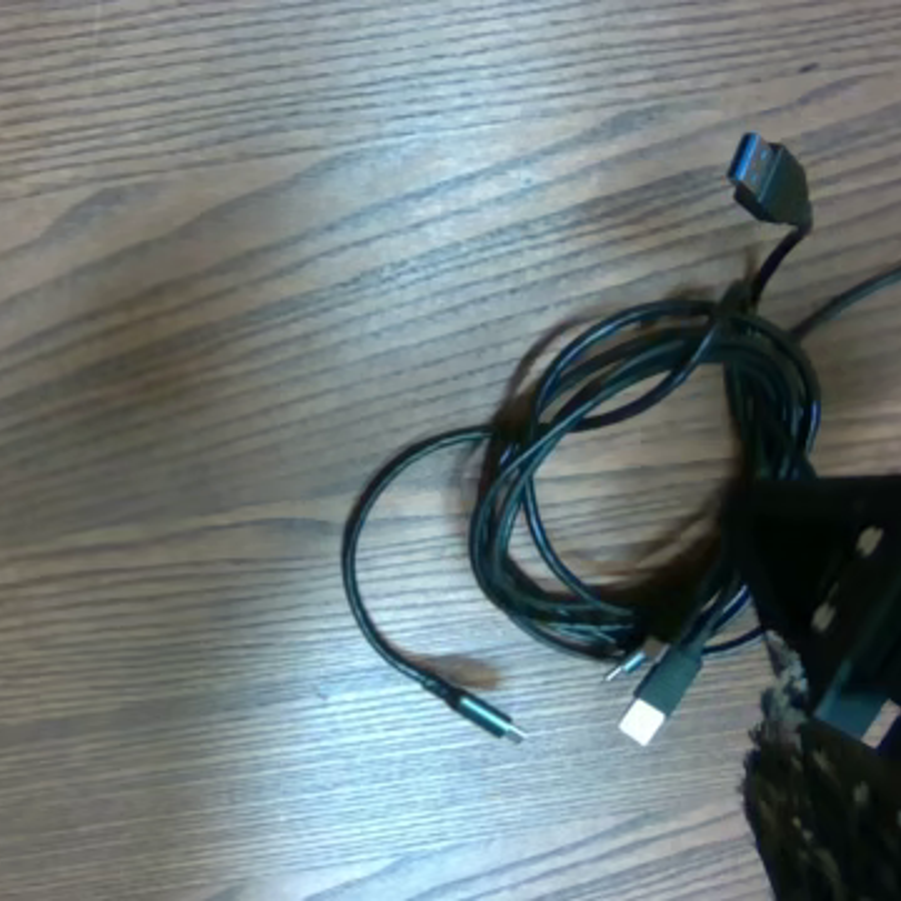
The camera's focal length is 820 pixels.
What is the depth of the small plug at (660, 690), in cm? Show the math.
Physical span ~ 4.2 cm
Endpoints: (630, 737), (686, 652)
Span in the image = sqrt((686 - 630)**2 + (737 - 652)**2) = 102 px
Depth = focal length * physical span / span in the image = 820 * 4.2 / 102 = 33.8 cm
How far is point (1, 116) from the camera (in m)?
0.266
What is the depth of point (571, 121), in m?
0.278
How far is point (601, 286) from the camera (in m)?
0.292
